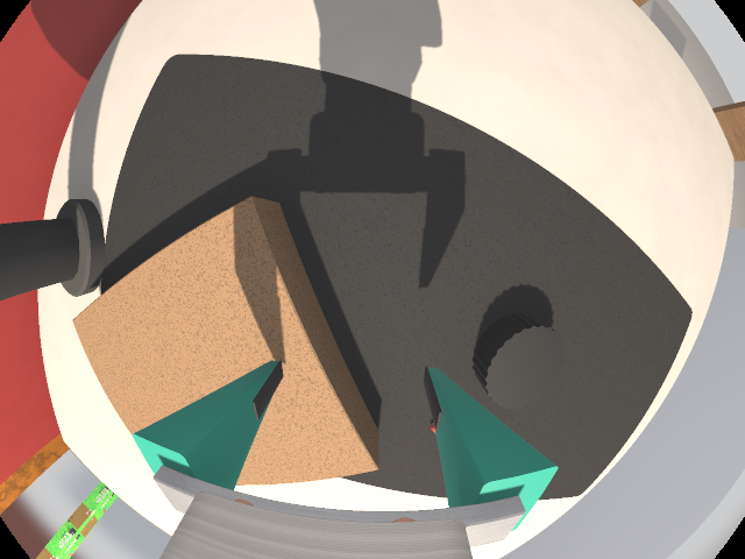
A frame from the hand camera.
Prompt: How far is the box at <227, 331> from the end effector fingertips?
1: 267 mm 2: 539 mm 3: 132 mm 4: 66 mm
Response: 4

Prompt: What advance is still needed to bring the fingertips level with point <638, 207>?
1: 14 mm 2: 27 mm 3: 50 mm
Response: 3

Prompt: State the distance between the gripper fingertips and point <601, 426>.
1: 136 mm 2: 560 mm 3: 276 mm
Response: 3

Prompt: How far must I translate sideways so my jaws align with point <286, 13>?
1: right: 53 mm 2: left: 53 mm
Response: 2

